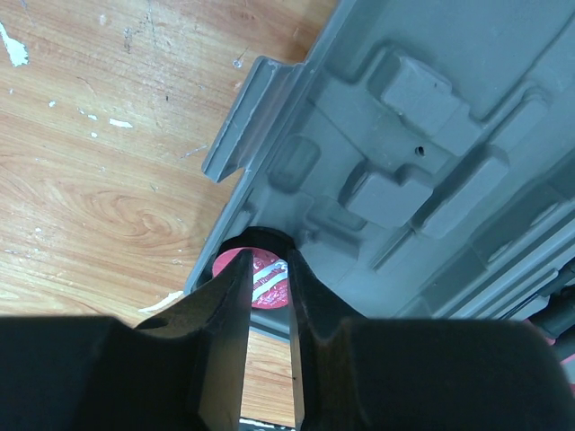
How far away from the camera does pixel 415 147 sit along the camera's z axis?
0.469 ft

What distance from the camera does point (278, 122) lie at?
0.424 ft

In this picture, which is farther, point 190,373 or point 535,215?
point 535,215

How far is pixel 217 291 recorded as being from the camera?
9.8cm

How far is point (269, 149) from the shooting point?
0.137 meters

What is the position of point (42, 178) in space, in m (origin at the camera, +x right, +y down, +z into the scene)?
(-0.110, -0.016, 0.157)

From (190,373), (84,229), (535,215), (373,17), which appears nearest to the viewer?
(190,373)

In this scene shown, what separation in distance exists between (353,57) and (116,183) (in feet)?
0.377

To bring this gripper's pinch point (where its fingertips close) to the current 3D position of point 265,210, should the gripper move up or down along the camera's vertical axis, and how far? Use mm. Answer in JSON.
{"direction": "up", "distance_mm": 21}

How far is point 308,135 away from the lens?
0.451 feet

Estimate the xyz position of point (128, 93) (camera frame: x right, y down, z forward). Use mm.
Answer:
(-61, -47, 136)

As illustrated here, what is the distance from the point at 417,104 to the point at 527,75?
0.038 meters

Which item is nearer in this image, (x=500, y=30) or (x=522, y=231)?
(x=500, y=30)

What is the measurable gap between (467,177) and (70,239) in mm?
189

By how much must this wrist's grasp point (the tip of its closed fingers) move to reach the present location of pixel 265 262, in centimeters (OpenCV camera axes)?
(-0.2, 0.2, 0.4)

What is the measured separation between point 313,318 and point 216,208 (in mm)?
99

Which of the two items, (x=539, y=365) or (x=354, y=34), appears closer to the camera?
(x=539, y=365)

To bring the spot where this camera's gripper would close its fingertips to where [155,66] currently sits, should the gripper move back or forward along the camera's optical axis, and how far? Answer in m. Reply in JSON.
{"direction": "back", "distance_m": 0.019}

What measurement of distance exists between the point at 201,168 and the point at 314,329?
93 millimetres

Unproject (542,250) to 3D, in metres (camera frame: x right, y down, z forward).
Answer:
(0.112, 0.016, 0.151)

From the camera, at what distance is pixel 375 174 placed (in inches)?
5.53

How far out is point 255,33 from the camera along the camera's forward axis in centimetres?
12.4

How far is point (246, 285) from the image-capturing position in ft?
0.446

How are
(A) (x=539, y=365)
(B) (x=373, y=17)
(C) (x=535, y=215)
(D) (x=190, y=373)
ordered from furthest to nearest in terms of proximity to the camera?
1. (C) (x=535, y=215)
2. (B) (x=373, y=17)
3. (D) (x=190, y=373)
4. (A) (x=539, y=365)

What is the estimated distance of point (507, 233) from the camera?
0.158 metres

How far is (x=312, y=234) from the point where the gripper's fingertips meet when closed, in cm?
2.3

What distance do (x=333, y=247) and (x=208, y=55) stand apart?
9.5 cm
